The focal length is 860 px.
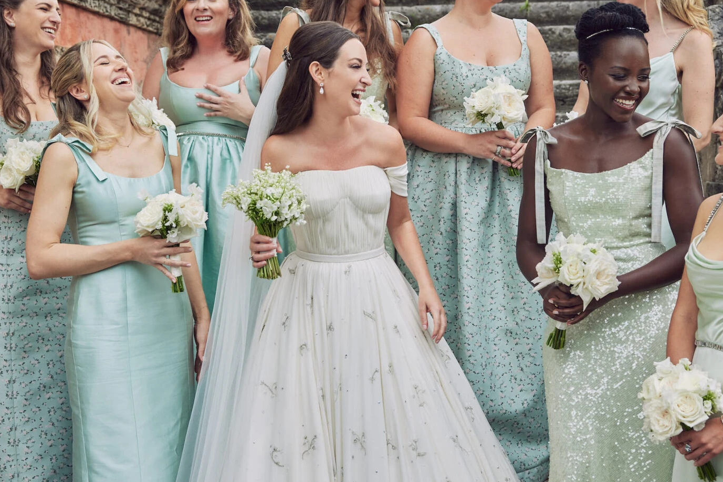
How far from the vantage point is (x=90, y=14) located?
5449 mm

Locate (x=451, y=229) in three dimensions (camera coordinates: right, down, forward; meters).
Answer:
(0.43, -0.05, 4.05)

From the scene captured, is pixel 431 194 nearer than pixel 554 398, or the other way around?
pixel 554 398

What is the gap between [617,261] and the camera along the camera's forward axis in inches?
116

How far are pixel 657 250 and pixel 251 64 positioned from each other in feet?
7.53

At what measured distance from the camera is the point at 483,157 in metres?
3.92

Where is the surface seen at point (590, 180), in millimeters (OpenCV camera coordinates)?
(792, -209, 2941)

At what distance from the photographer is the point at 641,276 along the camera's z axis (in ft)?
9.32

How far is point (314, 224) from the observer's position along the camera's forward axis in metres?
3.35

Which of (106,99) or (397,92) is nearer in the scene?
(106,99)

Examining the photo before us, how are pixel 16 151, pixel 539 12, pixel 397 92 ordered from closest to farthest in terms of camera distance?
1. pixel 16 151
2. pixel 397 92
3. pixel 539 12

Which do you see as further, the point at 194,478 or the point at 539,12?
the point at 539,12

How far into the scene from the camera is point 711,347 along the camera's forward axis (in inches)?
98.6

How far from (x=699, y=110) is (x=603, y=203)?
107cm

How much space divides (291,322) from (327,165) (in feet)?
2.08

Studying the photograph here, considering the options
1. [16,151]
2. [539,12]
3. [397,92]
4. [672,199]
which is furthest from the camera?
[539,12]

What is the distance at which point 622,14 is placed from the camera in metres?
2.82

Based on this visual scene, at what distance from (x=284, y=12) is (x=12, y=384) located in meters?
2.24

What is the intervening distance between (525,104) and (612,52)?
1.35m

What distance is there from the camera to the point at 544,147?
3042 millimetres

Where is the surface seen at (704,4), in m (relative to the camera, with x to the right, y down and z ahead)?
(2.10, -1.45, 5.16)

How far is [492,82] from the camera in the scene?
12.3 feet

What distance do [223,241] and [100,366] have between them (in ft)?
3.24
